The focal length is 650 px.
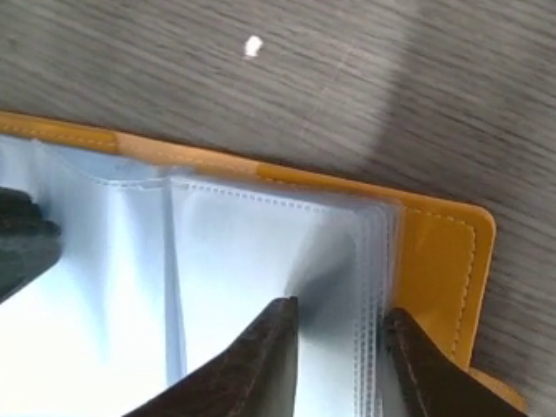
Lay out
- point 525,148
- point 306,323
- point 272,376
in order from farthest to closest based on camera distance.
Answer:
point 306,323
point 525,148
point 272,376

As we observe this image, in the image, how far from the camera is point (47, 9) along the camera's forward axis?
0.174 metres

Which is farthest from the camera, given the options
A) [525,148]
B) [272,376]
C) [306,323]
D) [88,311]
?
[88,311]

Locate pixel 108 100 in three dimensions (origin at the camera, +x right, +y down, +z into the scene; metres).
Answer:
(-0.044, -0.028, 0.176)

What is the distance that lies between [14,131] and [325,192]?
9.2cm

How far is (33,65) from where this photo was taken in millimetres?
182

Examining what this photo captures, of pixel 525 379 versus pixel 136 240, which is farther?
pixel 136 240

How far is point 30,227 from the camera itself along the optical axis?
0.562ft

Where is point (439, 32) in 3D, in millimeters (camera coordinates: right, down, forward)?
(34, -37, 137)

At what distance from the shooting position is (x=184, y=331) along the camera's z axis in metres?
0.178

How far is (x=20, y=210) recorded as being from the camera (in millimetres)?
179

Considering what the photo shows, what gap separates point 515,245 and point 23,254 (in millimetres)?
121

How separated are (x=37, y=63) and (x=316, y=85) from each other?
0.079 m

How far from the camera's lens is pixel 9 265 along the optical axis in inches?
6.64

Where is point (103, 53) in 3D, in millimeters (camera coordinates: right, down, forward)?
(-44, -39, 172)

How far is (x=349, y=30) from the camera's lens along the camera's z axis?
5.69 inches

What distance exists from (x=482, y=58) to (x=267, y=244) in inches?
2.56

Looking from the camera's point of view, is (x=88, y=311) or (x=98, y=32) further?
(x=88, y=311)

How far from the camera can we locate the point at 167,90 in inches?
6.61

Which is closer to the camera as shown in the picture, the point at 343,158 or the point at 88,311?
the point at 343,158

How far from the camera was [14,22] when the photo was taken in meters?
0.180

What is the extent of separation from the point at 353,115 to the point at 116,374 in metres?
0.106

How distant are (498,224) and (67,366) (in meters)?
0.137
